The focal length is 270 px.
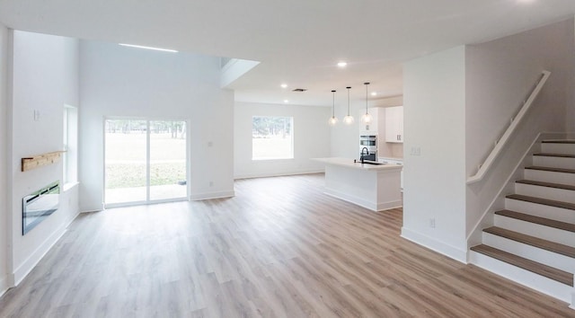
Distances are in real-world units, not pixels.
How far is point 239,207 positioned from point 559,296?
483 cm

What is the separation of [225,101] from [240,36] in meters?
3.88

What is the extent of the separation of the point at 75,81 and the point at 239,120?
5.15 m

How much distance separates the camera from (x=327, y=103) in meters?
10.3

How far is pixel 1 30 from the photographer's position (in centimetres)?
262

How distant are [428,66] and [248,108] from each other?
23.1 feet

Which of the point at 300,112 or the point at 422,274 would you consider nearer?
the point at 422,274

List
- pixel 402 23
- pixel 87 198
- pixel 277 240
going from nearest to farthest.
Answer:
1. pixel 402 23
2. pixel 277 240
3. pixel 87 198

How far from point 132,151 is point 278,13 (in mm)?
5011

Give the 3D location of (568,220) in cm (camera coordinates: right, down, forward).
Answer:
(314, 69, 307)

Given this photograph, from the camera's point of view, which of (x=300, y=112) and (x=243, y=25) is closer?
(x=243, y=25)

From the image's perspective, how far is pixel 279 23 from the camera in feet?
8.86

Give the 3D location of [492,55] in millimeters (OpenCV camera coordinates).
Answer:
(2563, -1296, 3428)

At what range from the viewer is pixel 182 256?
11.3 feet

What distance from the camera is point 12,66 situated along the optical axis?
2764 mm

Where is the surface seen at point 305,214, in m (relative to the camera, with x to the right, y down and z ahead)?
(0.34, 1.07, 5.31)

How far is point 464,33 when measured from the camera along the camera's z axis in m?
2.89

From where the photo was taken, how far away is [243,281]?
9.32ft

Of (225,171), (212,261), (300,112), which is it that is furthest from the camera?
(300,112)

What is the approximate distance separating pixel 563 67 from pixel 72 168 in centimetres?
877

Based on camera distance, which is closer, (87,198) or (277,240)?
(277,240)

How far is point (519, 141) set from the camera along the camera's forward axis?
3855mm

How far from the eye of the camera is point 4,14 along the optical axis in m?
2.46
